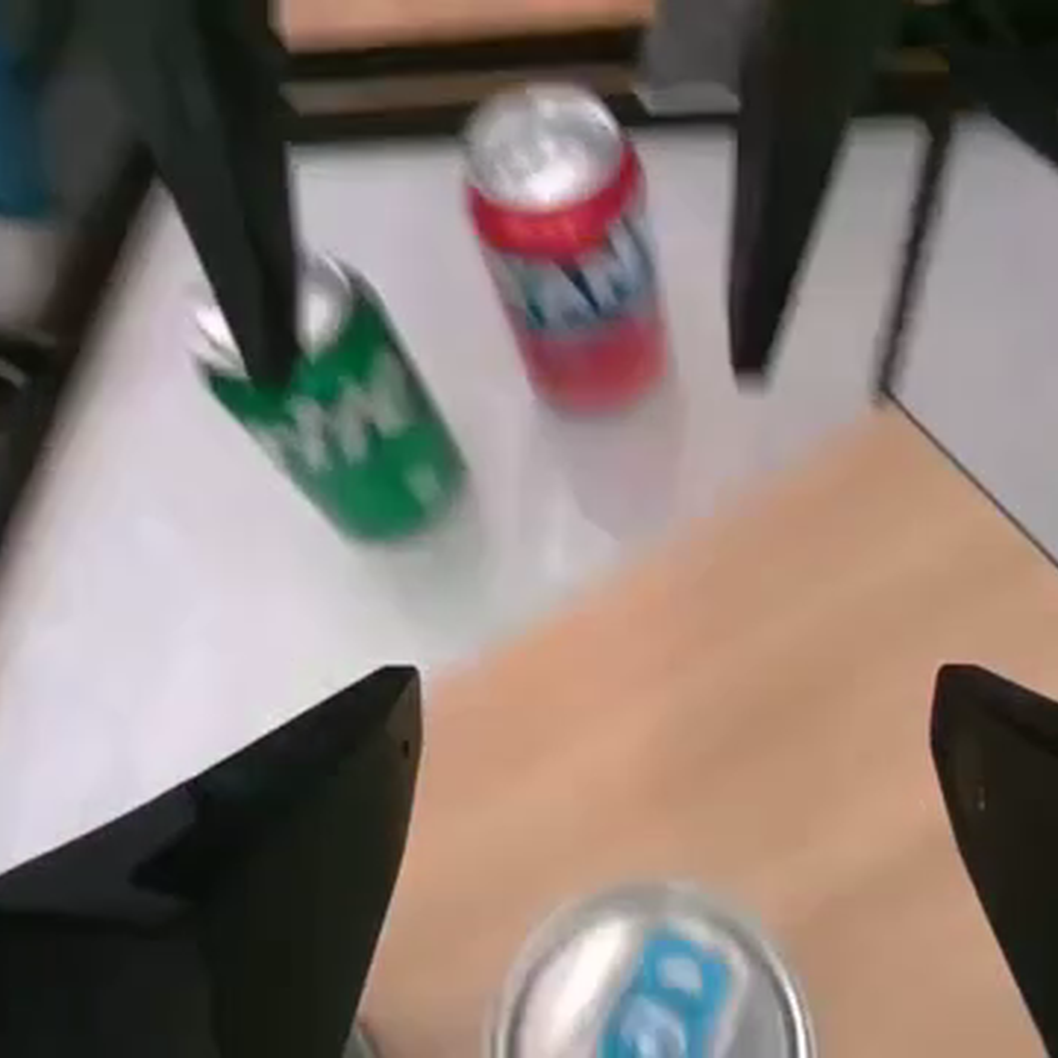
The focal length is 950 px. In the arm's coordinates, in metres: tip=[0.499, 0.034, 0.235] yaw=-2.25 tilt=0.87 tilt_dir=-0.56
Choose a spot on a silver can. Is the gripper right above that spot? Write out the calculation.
Silver can: pixel (633, 985)
Where the gripper would land: (719, 948)
Offset right in the image ≈ -0.012 m
Offset up in the image ≈ -0.024 m
Image right, in the arm's axes = (cos(yaw), sin(yaw)) = (cos(-2.25), sin(-2.25)) = (-0.628, -0.778)
Image up, in the arm's axes = (-sin(yaw), cos(yaw)) = (0.778, -0.628)
Move = offset right × image right + offset up × image up = -0.012 × (-0.628, -0.778) + (-0.024) × (0.778, -0.628) = (-0.011, 0.024) m
New position = tip + move = (0.499, 0.034) + (-0.011, 0.024) = (0.488, 0.058) m
Length of the move = √((-0.011)² + 0.024²) = 0.026 m
Lined up (within 0.02 m)? 0.026 ≥ 0.02, so no
